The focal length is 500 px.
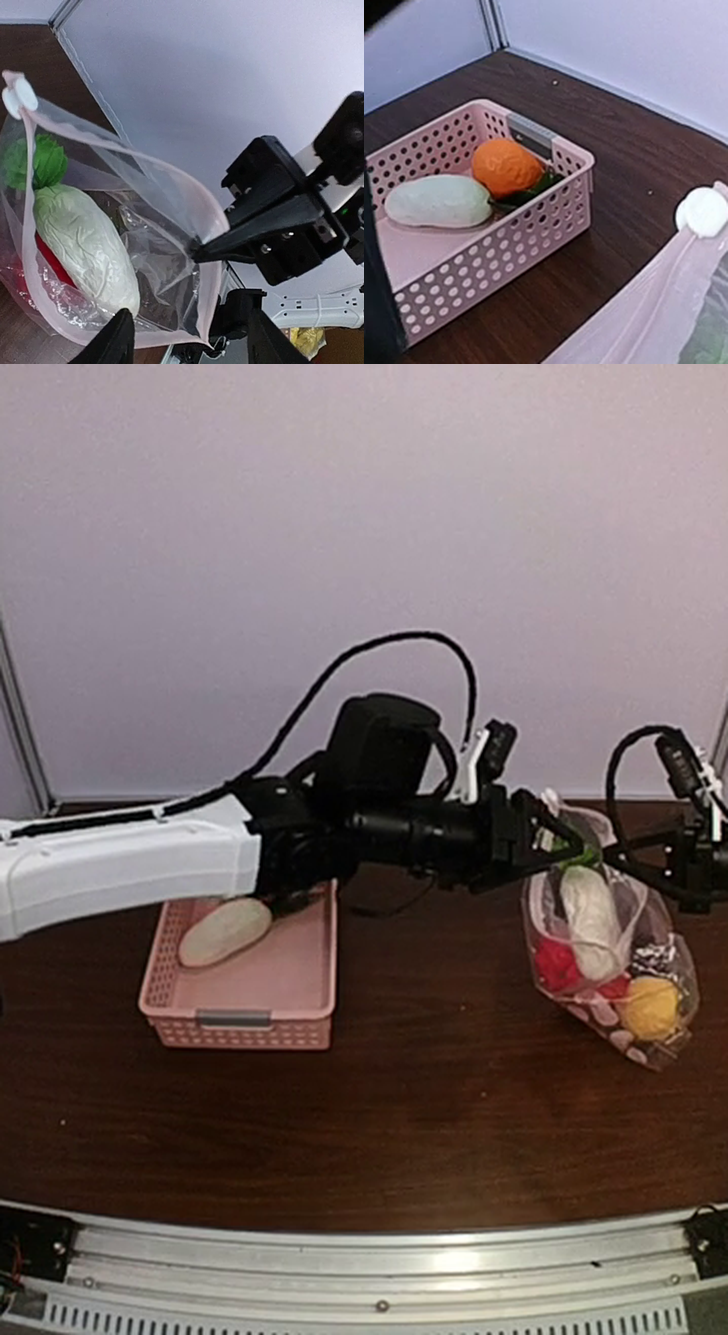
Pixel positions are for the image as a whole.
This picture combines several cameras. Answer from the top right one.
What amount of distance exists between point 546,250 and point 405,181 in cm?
20.1

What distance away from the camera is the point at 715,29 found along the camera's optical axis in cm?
57.4

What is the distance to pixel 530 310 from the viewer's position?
44.9 cm

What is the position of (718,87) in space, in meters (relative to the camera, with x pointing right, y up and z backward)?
(0.222, 0.121, -0.614)

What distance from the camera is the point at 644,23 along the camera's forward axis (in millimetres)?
665

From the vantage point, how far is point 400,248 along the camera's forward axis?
0.53m

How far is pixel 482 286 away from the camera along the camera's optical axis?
1.478 ft

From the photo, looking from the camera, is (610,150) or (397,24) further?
(397,24)

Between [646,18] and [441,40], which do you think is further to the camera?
[441,40]

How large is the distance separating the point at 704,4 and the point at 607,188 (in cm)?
25.4

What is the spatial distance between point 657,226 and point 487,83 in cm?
43.7

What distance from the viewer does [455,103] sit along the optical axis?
0.80 m

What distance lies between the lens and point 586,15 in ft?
2.46

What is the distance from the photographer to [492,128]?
1.978 feet

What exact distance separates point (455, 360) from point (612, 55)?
1.695 feet

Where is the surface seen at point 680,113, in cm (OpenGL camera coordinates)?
(19.1, 9.8, -69.5)

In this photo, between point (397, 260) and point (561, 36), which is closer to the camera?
point (397, 260)
